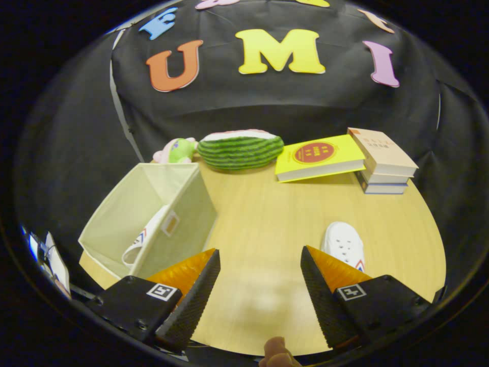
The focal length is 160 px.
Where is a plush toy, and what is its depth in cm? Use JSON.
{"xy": [241, 149], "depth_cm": 47.8}
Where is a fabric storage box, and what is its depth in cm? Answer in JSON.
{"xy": [157, 185], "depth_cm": 37.8}
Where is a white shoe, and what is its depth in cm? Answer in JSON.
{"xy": [343, 242], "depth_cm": 26.8}
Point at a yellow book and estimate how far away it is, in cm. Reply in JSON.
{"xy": [329, 156], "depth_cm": 45.1}
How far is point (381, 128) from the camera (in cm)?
57.2
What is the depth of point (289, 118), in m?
0.64
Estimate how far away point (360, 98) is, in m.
0.50
